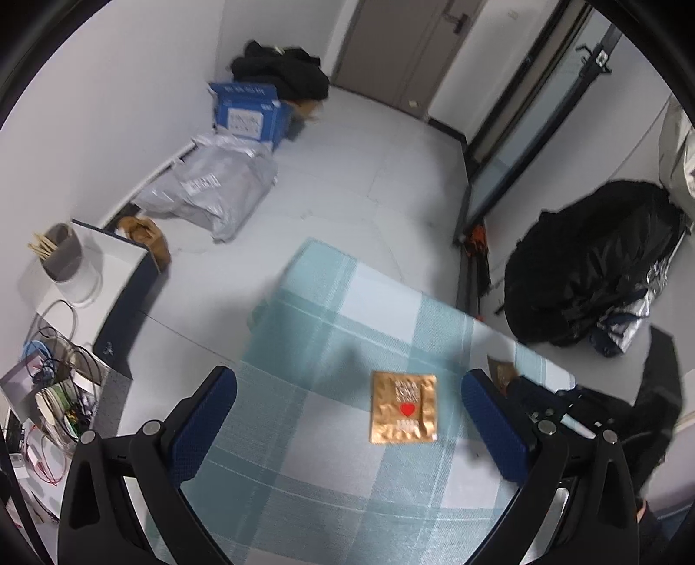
Seen from the camera, of the spot at pixel x=454, y=460 and the spot at pixel x=222, y=302 the further one is the spot at pixel x=222, y=302.
How much farther the spot at pixel x=534, y=180 is than the spot at pixel x=339, y=260 from the camera: 46.7 centimeters.
From where the picture was taken, the red heart at x=403, y=407 is about 20.9 centimeters away.
The photo places the spot at pixel x=217, y=463 at a depth of 14.9 centimeters.
